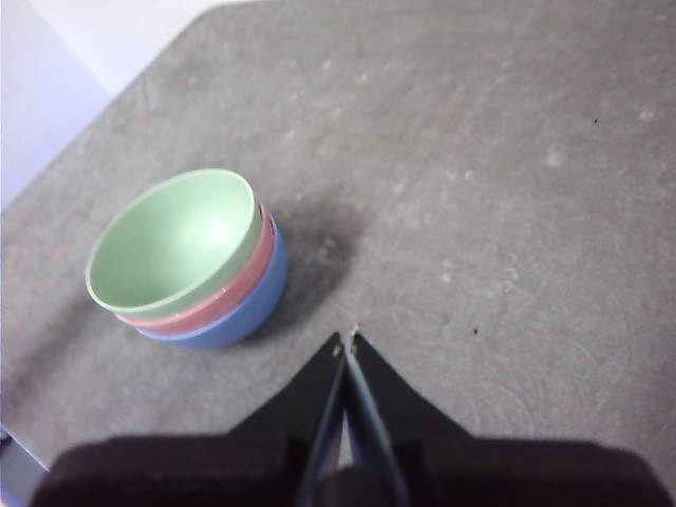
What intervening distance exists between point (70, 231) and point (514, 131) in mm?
577

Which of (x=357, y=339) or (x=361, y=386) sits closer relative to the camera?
(x=361, y=386)

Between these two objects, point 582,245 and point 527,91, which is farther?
point 527,91

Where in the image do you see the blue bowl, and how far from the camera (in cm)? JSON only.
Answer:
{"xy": [260, 300], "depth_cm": 39.4}

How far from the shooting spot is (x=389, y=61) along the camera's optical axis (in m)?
0.62

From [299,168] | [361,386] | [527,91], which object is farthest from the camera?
[299,168]

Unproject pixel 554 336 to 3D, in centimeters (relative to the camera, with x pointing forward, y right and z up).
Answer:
(34.3, 14.9, -6.1)

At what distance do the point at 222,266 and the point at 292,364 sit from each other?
0.380 feet

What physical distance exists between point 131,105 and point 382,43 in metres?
0.45

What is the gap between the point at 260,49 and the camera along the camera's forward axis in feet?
2.54

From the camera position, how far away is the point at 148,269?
443 mm

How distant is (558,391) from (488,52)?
40.5cm

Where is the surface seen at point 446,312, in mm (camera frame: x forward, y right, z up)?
(383, 80, -49)

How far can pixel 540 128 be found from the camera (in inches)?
18.19

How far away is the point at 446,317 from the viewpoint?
0.38 metres

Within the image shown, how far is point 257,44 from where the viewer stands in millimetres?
786

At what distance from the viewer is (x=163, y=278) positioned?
17.83 inches

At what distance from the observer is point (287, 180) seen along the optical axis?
55.2cm
